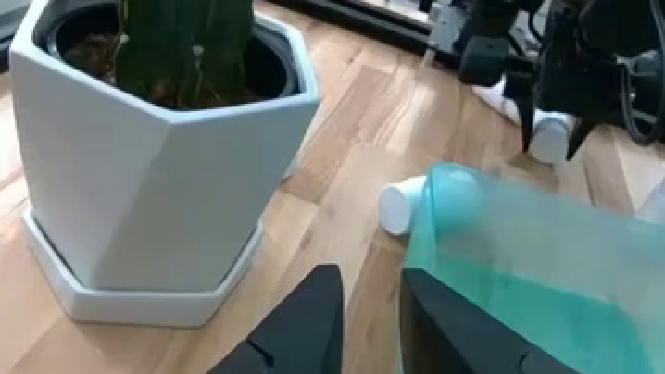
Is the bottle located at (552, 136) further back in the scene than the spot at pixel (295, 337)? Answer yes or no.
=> yes
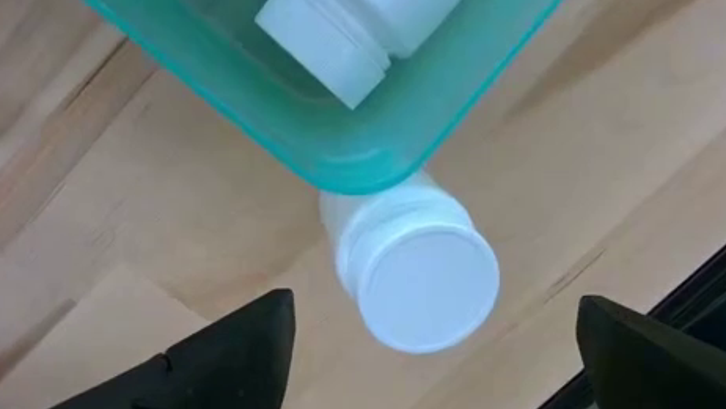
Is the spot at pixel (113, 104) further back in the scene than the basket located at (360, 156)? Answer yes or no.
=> yes
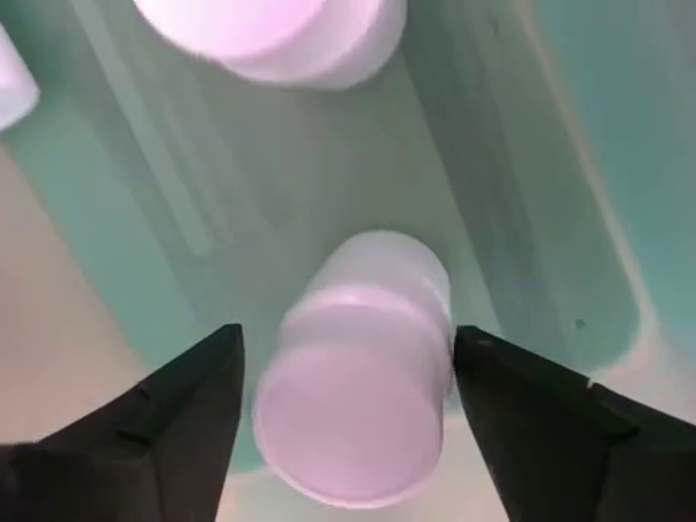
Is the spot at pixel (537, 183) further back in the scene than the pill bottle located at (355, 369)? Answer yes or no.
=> yes
